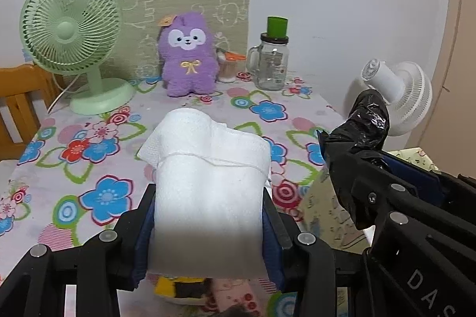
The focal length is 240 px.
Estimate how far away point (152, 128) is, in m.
0.47
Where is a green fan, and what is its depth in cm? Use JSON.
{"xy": [69, 35], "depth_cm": 37.1}
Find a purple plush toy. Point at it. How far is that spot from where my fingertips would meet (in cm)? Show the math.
Where the fingertips would meet: at (204, 191), depth ~ 13.1 cm
Purple plush toy: at (189, 55), depth ~ 55.2 cm
Forward = object depth - fingertip depth = 55.2 - 13.1 = 42.1 cm
Right of the fingertips ~ -3.7 cm
Down from the fingertips ~ -20.8 cm
Distance = sqrt(forward**2 + right**2 + down**2) = sqrt(42.1**2 + (-3.7)**2 + (-20.8)**2) = 47.1 cm
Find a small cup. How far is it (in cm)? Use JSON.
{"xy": [228, 68], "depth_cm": 62.7}
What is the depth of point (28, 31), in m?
0.35
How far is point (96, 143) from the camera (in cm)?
43.2
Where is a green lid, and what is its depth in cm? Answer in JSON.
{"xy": [277, 28], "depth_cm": 52.6}
